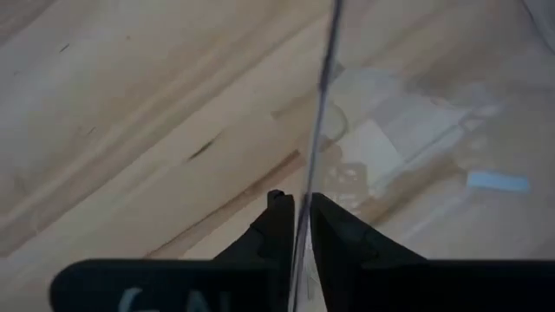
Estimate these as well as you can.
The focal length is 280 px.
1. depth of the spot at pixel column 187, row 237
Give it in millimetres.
190mm
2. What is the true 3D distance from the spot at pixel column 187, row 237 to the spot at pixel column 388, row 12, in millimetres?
200mm
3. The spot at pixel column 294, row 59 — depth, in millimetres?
183mm
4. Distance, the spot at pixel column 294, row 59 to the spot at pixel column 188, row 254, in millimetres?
149mm
